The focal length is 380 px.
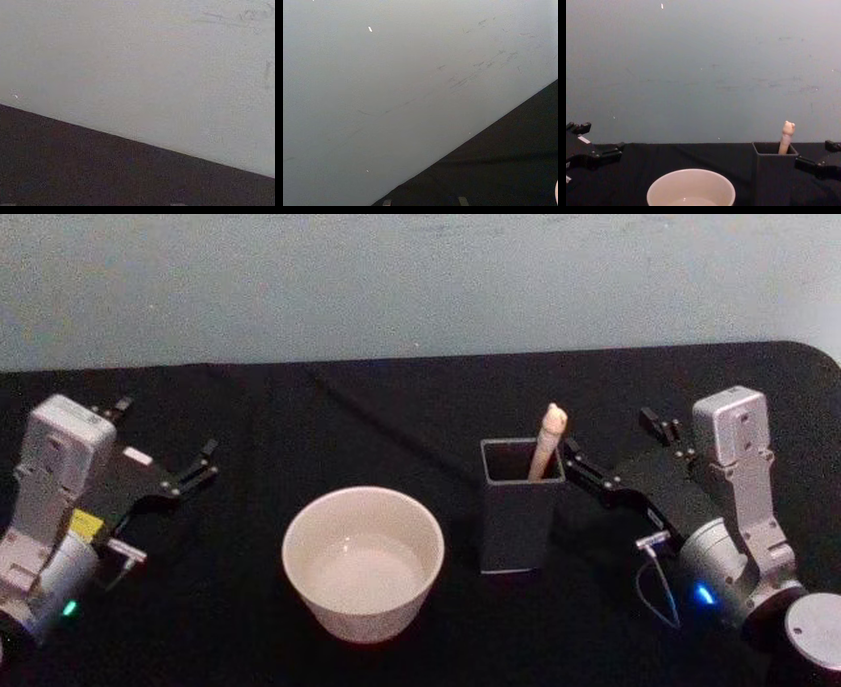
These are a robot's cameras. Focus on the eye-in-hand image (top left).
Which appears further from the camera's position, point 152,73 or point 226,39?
point 152,73

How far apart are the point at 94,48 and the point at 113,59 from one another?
0.077ft

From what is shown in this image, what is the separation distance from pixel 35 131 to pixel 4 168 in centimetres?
7.0

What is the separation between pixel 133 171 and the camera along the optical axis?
0.371 metres

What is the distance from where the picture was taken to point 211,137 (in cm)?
41.3

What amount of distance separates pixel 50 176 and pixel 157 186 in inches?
3.94

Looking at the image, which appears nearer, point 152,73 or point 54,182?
point 54,182

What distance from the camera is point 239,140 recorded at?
41.0 centimetres

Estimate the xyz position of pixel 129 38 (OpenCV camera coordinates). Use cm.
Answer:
(-0.9, -6.5, 38.4)

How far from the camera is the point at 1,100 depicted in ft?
1.439

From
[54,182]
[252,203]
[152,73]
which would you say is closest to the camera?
[54,182]

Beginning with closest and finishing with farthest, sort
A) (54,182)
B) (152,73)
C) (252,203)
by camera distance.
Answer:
1. (54,182)
2. (252,203)
3. (152,73)

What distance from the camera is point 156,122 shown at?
1.366 ft

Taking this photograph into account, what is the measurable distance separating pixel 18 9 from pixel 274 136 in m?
0.294

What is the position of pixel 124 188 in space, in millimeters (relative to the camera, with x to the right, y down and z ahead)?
(-13, 77, 346)

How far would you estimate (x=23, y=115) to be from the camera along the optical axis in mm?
417

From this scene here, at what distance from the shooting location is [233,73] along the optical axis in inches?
15.03

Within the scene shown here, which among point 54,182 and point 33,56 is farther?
point 33,56

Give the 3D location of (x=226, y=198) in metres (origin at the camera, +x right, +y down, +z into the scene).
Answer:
(0.080, 0.088, 0.365)

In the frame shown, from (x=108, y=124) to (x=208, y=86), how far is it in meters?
0.116

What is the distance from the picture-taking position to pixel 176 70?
390 millimetres

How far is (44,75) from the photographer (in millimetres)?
416

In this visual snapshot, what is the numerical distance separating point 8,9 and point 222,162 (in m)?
0.284
